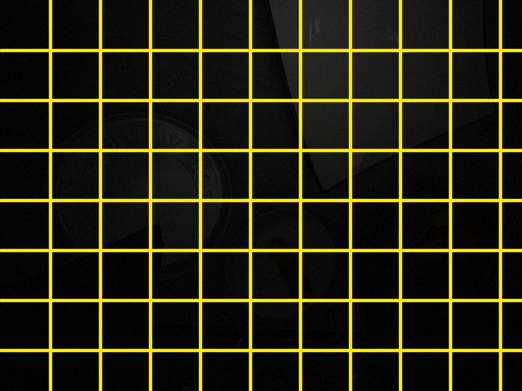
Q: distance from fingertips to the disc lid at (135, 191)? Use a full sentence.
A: Distance from the claw tips to the disc lid at (135, 191) is estimated at 14.5 cm.
